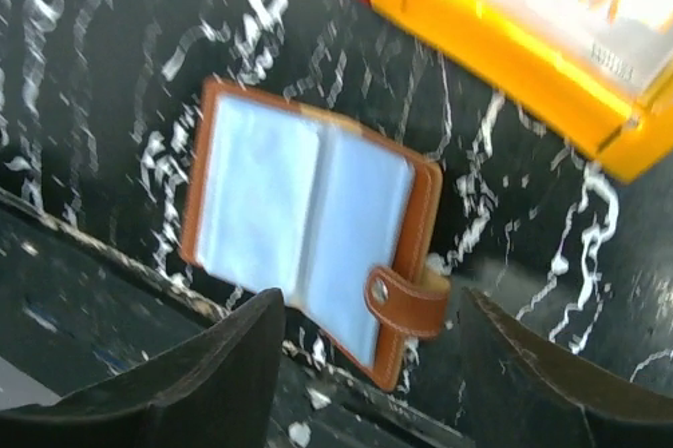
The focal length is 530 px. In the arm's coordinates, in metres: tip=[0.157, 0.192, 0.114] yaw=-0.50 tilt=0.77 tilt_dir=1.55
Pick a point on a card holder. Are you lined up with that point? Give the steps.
Card holder: pixel (313, 207)
Going straight down, the gripper lands at: (464, 234)
Gap right in the image ≈ -0.071 m
Gap up in the image ≈ 0.009 m
Image right, in the arm's axes = (cos(yaw), sin(yaw)) = (cos(-0.50), sin(-0.50)) = (0.878, -0.479)
Image up, in the arm's axes = (-sin(yaw), cos(yaw)) = (0.479, 0.878)
Move = gap right * image right + gap up * image up = -0.071 * (0.878, -0.479) + 0.009 * (0.479, 0.878) = (-0.058, 0.042) m
Goal = tip + move = (0.157, 0.192) + (-0.058, 0.042) = (0.099, 0.234) m
Distance to move = sqrt((-0.058)^2 + 0.042^2) = 0.072 m
Lined up (within 0.02 m)? 0.072 >= 0.02, so no
